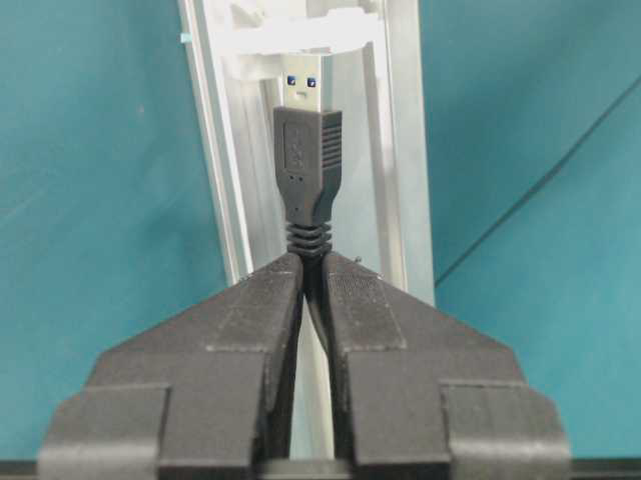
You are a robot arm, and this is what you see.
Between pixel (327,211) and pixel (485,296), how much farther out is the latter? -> 102 millimetres
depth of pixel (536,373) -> 281 millimetres
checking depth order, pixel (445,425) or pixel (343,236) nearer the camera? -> Pixel (445,425)
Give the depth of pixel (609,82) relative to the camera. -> 251 millimetres
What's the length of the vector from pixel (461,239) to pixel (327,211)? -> 103 millimetres
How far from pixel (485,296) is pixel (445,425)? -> 194 millimetres
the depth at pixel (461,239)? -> 246 millimetres
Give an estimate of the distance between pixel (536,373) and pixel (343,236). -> 133 millimetres
